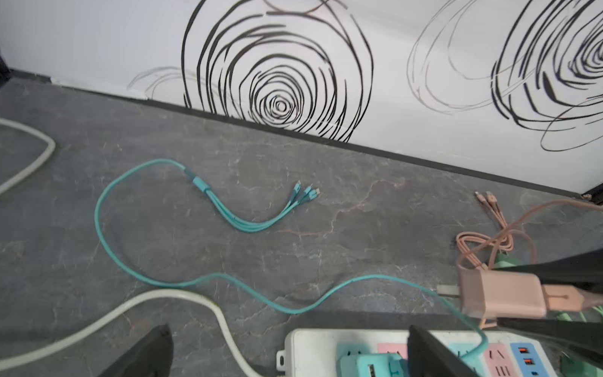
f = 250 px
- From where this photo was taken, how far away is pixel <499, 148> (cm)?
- About 53.2 centimetres from the camera.
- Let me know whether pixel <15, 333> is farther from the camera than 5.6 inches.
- yes
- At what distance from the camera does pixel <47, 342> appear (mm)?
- I'd estimate 201 millimetres.
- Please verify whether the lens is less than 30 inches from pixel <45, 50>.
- yes
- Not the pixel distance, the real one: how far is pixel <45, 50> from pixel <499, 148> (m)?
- approx 0.809 metres
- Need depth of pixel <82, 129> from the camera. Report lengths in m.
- About 0.325 metres.
